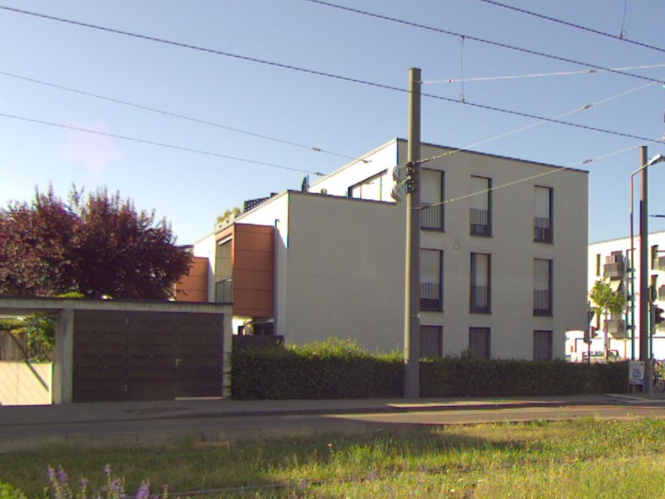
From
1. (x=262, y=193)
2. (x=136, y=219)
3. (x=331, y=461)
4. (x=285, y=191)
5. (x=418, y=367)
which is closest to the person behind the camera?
(x=331, y=461)

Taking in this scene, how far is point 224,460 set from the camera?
9834 millimetres

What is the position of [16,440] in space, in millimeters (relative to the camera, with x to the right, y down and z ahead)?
(-4492, 2648, 11708)

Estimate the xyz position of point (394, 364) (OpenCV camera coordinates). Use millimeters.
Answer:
(1938, 3423, 24427)

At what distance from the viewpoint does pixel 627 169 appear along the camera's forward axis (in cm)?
3043

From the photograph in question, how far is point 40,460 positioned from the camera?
964 centimetres

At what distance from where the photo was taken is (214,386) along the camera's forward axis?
72.8 ft

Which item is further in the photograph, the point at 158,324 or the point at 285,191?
the point at 285,191

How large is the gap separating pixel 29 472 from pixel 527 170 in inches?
1036

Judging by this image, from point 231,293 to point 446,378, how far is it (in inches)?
314

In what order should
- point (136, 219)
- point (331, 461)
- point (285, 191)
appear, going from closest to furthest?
point (331, 461) → point (285, 191) → point (136, 219)

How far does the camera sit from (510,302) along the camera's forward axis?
31212mm

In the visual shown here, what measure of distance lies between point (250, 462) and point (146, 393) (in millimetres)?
12466

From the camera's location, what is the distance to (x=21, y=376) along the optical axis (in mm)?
27200

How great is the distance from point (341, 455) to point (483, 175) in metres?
22.9

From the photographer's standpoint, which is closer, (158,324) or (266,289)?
(158,324)

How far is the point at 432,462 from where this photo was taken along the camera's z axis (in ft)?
32.3

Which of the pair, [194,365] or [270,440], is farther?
[194,365]

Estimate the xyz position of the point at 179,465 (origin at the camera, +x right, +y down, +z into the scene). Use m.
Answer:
(-1.76, 2.40, 9.21)

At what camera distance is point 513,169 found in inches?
1258

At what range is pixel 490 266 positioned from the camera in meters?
30.9

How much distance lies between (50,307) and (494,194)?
56.6 ft

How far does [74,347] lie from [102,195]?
10.2 meters
